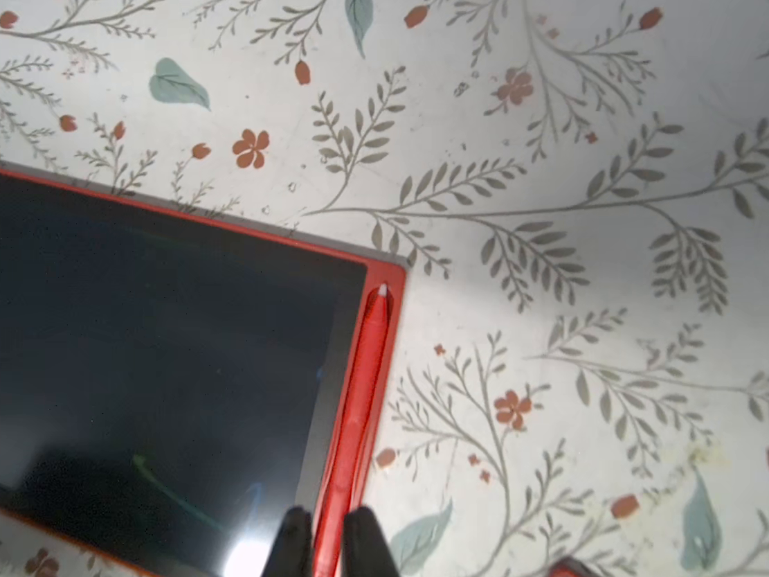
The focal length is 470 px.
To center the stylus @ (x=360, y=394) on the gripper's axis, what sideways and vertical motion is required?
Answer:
The in-plane displacement from the gripper axis to the stylus @ (x=360, y=394) amounts to 9 millimeters right and 33 millimeters down.
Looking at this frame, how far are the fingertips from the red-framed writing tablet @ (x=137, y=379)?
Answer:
Straight-line range from the fingertips to the red-framed writing tablet @ (x=137, y=379): 138 millimeters.
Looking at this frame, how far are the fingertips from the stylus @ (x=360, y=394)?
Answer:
Straight-line range from the fingertips to the stylus @ (x=360, y=394): 85 millimeters.
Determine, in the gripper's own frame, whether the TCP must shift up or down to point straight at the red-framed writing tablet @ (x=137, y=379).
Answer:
In the end effector's frame, the vertical direction toward the red-framed writing tablet @ (x=137, y=379) is down.
